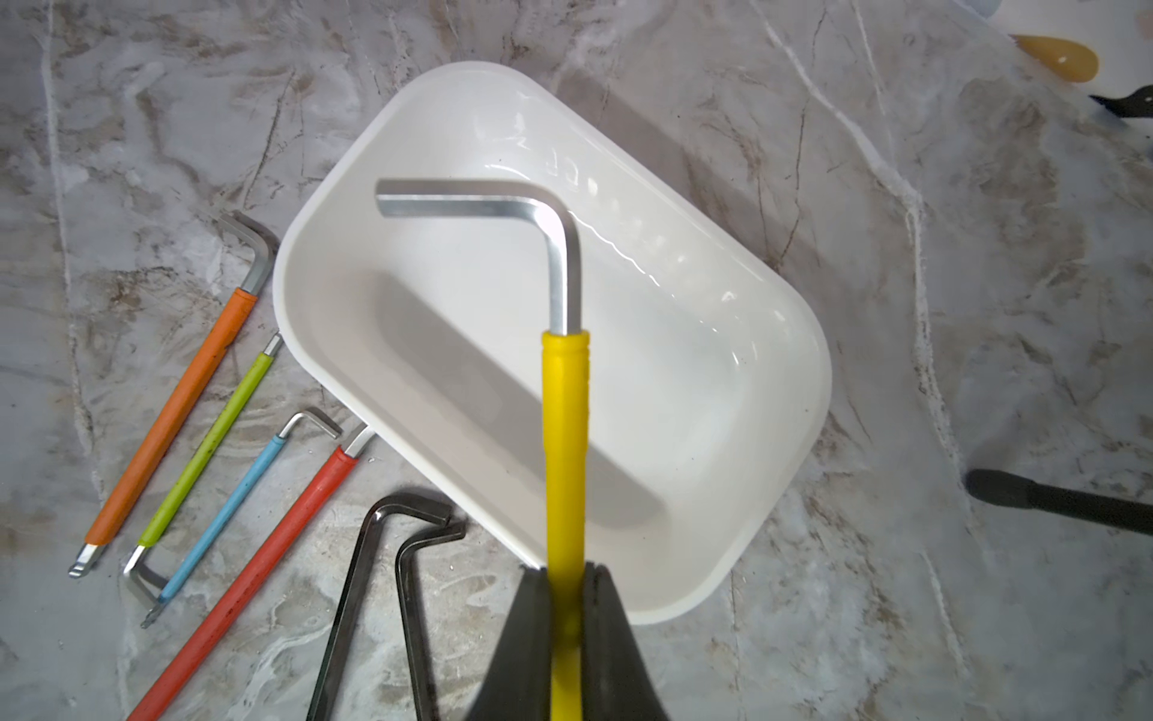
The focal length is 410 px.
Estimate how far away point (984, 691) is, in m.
0.23
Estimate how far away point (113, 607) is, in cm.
23.7
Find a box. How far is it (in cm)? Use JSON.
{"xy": [748, 349], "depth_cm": 23.1}
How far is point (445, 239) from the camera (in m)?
0.25
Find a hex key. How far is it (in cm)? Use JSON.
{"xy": [565, 406], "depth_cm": 7.6}
